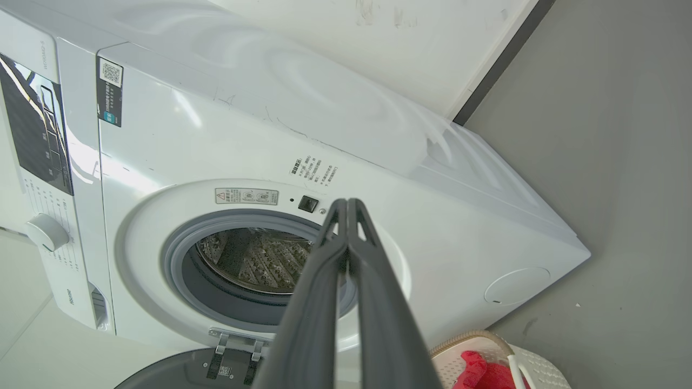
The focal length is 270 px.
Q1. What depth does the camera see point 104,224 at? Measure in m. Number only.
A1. 0.358

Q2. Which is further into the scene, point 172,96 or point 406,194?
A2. point 406,194

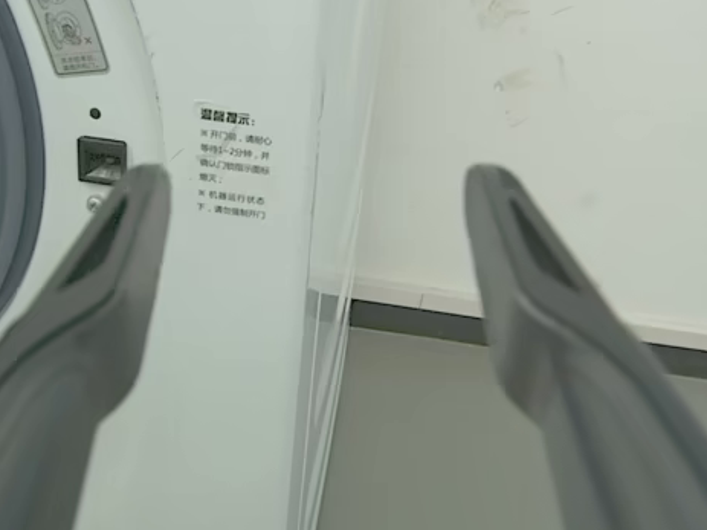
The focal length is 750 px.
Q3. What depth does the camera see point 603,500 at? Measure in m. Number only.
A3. 0.074

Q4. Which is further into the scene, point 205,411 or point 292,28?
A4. point 205,411

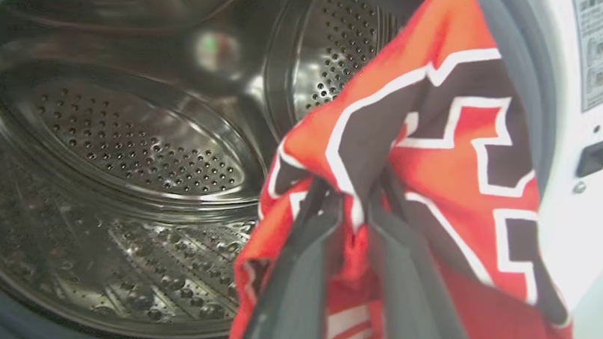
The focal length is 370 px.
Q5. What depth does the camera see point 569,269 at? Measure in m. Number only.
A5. 0.251

